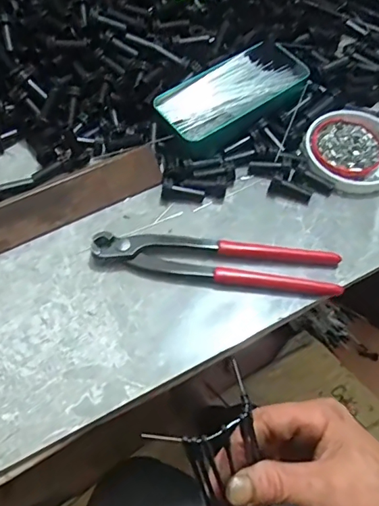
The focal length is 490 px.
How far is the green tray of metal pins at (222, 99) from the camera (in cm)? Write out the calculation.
Edge pixels: (173, 146), (304, 63)
Actual size across the view ~ 14.7 cm
Size in the image = sqrt((304 - 173)**2 + (146 - 63)**2) = 155 px
Depth = focal length * actual size / size in the image = 490 * 14.7 / 155 = 46.5 cm
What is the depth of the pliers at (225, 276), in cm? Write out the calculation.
Edge pixels: (93, 258), (341, 285)
Actual size across the view ~ 20.1 cm
Size in the image = sqrt((341 - 93)**2 + (285 - 258)**2) = 249 px
Depth = focal length * actual size / size in the image = 490 * 20.1 / 249 = 39.6 cm
